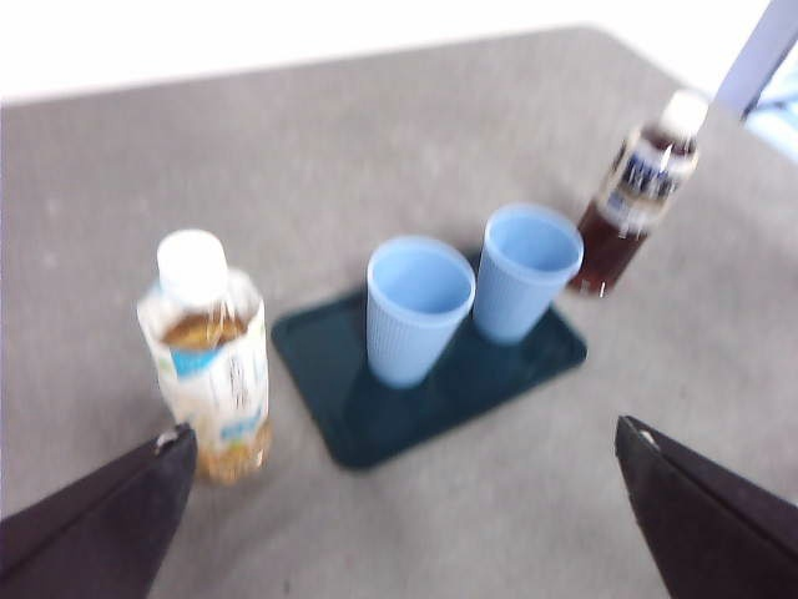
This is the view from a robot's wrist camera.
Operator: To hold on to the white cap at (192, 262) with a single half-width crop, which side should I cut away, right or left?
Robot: right
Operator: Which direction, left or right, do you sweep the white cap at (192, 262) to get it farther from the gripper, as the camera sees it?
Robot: left
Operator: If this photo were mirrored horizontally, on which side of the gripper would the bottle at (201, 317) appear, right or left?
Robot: right
